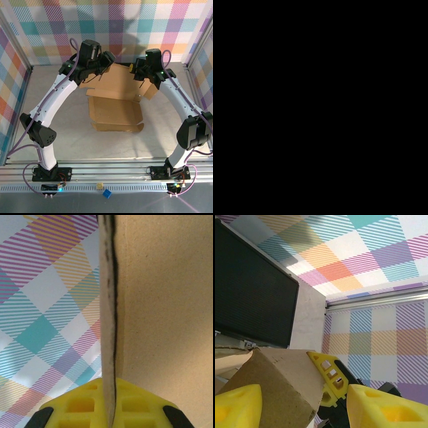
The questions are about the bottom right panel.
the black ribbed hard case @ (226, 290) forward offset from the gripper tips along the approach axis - 0.30 m
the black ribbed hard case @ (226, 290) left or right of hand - left
